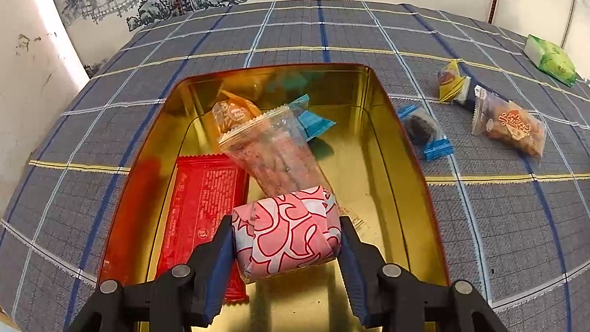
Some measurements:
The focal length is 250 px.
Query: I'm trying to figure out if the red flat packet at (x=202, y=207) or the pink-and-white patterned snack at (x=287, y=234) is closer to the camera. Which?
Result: pink-and-white patterned snack
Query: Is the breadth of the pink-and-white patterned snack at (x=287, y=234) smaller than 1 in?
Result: Nope.
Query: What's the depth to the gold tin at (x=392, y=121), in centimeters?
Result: 16.3
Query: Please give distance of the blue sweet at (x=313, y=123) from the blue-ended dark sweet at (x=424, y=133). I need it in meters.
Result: 0.097
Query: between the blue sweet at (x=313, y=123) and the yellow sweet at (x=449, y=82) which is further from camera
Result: yellow sweet
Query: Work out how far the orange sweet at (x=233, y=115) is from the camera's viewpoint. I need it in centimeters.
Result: 19.2
